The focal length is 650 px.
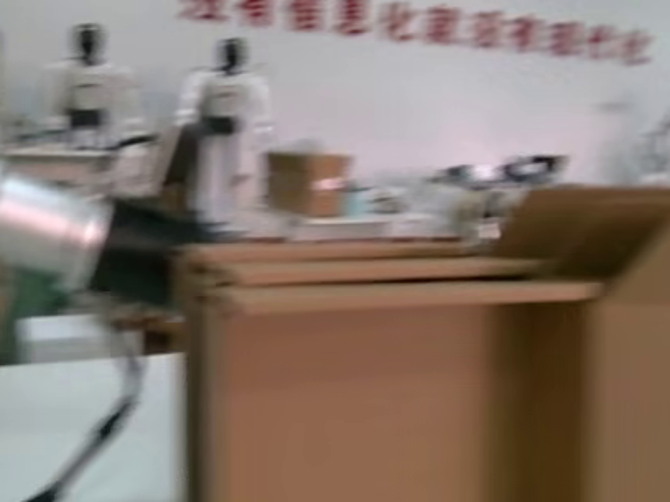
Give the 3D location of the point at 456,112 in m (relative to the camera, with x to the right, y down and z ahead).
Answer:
(0.852, -0.977, 4.710)

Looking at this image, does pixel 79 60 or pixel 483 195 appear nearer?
pixel 79 60

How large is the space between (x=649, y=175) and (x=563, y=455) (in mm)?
5543

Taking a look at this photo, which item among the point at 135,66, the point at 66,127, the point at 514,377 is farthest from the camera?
the point at 135,66

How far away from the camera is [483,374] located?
0.34 meters

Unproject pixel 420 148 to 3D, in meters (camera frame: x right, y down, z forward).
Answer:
(0.591, -0.715, 4.645)

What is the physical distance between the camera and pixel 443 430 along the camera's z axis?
335mm

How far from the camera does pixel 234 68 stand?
12.956 ft

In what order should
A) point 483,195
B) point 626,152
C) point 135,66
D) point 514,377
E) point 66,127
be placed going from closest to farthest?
point 514,377 → point 66,127 → point 135,66 → point 483,195 → point 626,152

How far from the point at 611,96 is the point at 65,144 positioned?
399.4cm

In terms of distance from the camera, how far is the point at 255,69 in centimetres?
411.7

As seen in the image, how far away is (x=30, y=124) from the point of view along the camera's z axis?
3326 mm

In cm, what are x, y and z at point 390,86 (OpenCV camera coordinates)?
(37.2, -112.1, 449.7)

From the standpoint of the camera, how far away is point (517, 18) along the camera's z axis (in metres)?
4.76

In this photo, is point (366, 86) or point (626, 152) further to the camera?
point (626, 152)

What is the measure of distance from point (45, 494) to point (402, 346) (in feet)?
1.10

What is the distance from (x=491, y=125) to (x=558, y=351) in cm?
469.9

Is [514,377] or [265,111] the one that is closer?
[514,377]

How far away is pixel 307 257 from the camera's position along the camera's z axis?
0.36m

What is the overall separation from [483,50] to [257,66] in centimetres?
165.8

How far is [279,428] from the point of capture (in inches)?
12.04

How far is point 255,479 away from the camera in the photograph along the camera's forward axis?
30.6cm

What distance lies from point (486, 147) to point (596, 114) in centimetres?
96.5
